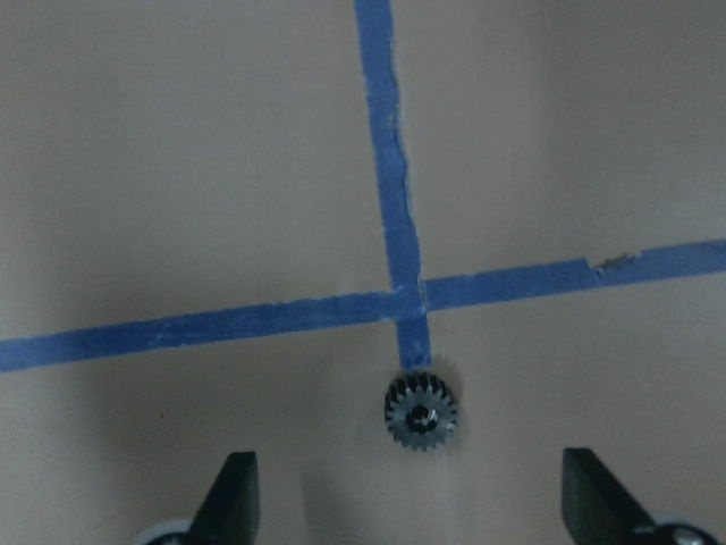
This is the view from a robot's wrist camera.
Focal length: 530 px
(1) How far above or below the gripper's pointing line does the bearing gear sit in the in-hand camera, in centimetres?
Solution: 1.5 centimeters up.
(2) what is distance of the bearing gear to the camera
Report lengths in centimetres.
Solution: 16.3 centimeters.
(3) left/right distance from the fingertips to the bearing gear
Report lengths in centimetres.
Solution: 0.5 centimeters right.
